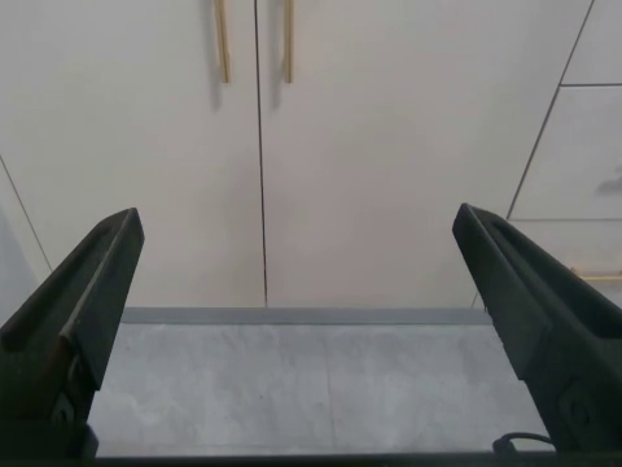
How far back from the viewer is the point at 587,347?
0.08 m

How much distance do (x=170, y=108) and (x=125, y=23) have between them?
0.389 feet

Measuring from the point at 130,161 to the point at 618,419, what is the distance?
661 millimetres

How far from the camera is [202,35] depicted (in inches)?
20.80

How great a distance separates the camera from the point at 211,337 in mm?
912

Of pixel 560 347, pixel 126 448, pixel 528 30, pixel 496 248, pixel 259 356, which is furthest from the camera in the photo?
pixel 259 356

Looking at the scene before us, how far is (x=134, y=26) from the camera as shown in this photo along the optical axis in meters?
0.51

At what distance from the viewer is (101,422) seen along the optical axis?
2.509ft

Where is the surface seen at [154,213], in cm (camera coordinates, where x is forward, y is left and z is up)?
(69.1, 26.6, 3.4)

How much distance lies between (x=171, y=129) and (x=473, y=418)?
2.503 feet

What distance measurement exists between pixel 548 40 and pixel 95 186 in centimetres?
68.2

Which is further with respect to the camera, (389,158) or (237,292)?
(237,292)

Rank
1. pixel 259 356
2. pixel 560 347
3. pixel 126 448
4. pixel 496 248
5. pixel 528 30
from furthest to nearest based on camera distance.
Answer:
pixel 259 356
pixel 126 448
pixel 528 30
pixel 496 248
pixel 560 347

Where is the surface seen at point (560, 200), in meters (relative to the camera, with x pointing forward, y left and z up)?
(0.747, -0.418, 0.056)

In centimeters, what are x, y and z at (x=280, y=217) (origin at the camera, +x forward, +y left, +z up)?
(72.0, 5.4, 2.8)

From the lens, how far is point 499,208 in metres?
0.74

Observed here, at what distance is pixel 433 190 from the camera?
2.327 feet

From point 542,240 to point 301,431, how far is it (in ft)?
1.85

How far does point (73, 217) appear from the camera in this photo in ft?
2.23

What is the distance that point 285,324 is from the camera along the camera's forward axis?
3.096ft

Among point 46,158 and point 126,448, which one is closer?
point 46,158

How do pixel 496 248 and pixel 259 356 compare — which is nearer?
pixel 496 248

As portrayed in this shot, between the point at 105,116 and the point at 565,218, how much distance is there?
0.78 meters
